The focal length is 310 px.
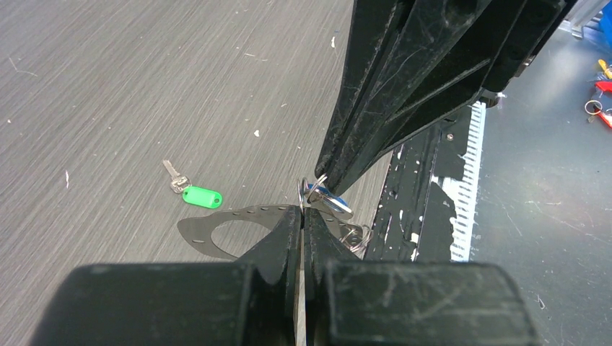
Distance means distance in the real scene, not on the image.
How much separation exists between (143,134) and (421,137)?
0.401 meters

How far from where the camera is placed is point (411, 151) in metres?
0.460

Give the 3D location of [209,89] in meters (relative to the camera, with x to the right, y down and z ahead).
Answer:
(-0.144, -0.128, 0.467)

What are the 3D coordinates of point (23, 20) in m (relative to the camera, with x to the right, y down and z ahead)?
(-0.445, -0.244, 0.488)

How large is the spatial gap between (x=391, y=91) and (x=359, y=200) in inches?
12.65

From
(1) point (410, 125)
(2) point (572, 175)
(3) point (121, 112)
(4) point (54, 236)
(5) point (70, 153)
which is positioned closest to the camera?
(1) point (410, 125)

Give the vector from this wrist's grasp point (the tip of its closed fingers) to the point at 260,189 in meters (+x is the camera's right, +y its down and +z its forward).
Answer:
(-0.056, 0.001, 0.255)

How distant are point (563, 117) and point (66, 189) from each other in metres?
0.758

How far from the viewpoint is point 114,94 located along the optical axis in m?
0.446

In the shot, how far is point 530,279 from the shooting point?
1.280 feet

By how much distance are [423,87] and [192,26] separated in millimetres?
518

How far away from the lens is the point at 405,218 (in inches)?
16.12

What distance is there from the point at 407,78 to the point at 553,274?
0.443 m

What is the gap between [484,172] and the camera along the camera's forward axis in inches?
18.00

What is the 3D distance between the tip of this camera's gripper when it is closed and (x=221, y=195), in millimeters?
266

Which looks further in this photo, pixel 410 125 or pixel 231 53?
pixel 231 53

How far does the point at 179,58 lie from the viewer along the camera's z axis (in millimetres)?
489

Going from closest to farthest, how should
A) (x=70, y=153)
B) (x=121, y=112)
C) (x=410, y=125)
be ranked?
(x=410, y=125), (x=70, y=153), (x=121, y=112)

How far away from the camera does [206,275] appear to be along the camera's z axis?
34 mm

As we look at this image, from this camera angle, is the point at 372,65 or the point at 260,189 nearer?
the point at 372,65

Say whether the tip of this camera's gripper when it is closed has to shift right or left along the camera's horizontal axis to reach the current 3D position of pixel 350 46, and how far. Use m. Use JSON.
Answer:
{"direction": "right", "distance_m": 0.018}

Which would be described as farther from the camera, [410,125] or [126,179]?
[126,179]

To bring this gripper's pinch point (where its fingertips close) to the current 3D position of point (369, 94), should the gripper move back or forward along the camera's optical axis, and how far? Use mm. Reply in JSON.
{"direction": "back", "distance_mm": 43}

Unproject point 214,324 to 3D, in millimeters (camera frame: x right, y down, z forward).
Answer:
(-9, 15, 31)

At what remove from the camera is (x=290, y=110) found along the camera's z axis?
1.533 feet

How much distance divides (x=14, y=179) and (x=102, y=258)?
157 millimetres

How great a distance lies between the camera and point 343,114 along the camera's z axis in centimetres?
11.6
